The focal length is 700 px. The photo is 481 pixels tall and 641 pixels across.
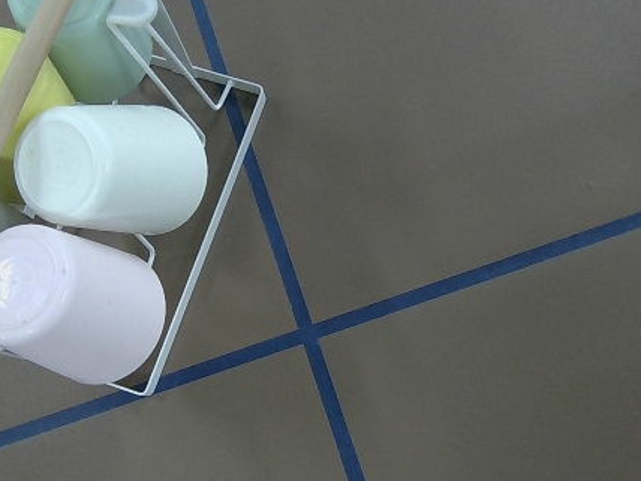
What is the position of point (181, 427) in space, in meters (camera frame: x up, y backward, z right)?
(-0.120, -0.443, -0.089)

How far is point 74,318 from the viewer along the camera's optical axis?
310 mm

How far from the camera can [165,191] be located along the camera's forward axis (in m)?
0.360

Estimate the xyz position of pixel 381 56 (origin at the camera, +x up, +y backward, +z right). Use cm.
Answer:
(13.1, -50.0, 4.3)

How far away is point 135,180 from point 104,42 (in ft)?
0.275

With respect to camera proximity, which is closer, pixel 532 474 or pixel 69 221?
pixel 69 221

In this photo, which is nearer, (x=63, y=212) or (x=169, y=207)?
(x=63, y=212)

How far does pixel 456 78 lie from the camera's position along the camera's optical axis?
492mm

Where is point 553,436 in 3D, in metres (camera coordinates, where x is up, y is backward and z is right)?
(-0.119, -0.427, 0.140)

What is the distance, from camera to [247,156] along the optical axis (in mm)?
488

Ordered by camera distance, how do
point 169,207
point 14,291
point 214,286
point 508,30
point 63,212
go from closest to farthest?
point 14,291
point 63,212
point 169,207
point 214,286
point 508,30

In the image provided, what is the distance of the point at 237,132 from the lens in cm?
49.3

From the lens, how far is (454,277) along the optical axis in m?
0.456

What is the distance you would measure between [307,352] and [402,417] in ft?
0.234

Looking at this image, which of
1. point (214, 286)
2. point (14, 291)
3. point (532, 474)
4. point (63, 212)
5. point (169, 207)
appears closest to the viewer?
point (14, 291)

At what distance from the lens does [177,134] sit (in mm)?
373

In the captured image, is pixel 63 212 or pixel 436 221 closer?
pixel 63 212

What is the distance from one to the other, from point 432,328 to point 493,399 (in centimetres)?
5.6

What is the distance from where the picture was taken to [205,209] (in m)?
0.479

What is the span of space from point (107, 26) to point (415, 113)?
22.1cm

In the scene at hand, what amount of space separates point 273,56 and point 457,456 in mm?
301

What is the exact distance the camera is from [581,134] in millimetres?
475

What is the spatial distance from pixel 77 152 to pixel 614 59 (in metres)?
0.364
